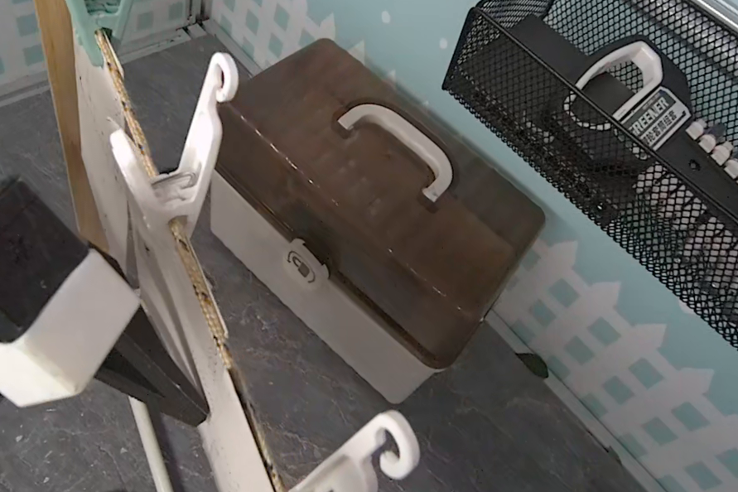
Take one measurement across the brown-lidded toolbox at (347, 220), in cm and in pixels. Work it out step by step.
Actual size ~ 24.4 cm
Opposite edges: (281, 297), (430, 126)
Apparent size = sqrt((430 - 281)**2 + (297 - 126)**2) = 227 px
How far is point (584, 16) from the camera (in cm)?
49.3
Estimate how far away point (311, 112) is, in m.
0.56
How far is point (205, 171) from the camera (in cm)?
18.9
